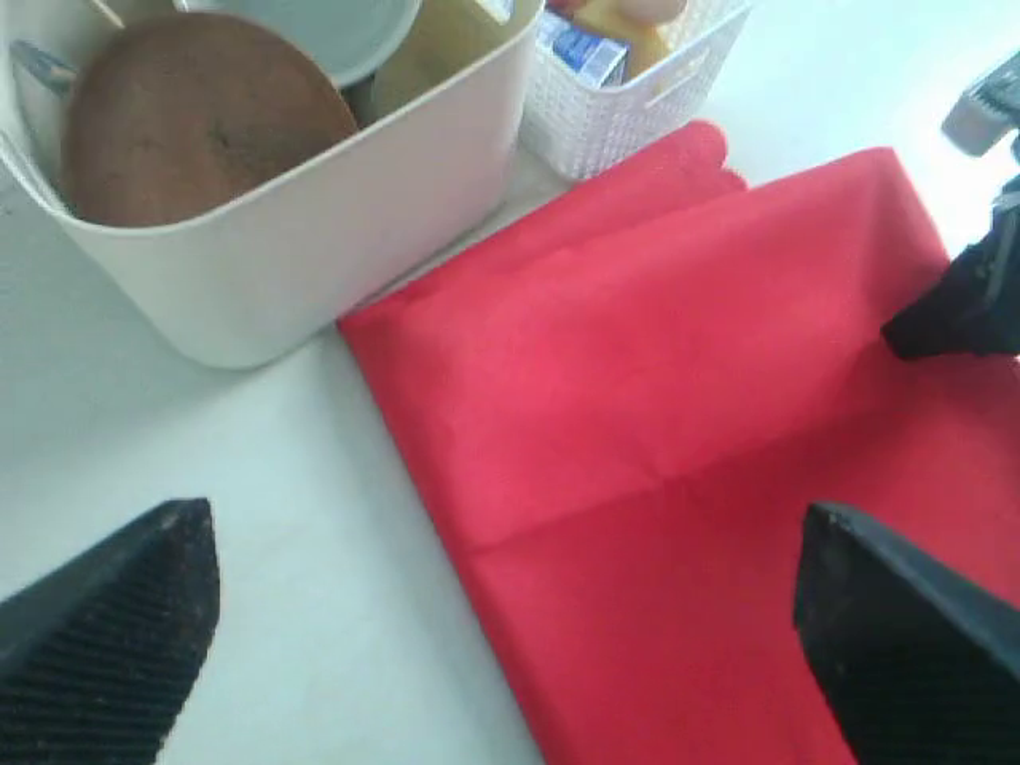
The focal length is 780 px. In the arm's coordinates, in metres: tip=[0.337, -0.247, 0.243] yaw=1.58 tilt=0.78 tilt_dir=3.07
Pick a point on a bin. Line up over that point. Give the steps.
Bin: at (321, 239)
Where the gripper would land: (467, 650)
Error right in the picture ≈ -0.072 m
Error up in the picture ≈ 0.170 m
Picture right, in the arm's axes = (cos(yaw), sin(yaw)) = (cos(1.58), sin(1.58)) = (-0.009, 1.000)
Picture up, in the arm's axes = (-sin(yaw), cos(yaw)) = (-1.000, -0.009)
Move = error right × picture right + error up × picture up = -0.072 × (-0.009, 1.000) + 0.170 × (-1.000, -0.009) = (-0.169, -0.074) m
Target = tip + move = (0.337, -0.247) + (-0.169, -0.074) = (0.168, -0.321) m
Length of the move = √((-0.169)² + (-0.074)²) = 0.184 m
Lined up before the move (within 0.02 m)? 0.184 ≥ 0.02, so no
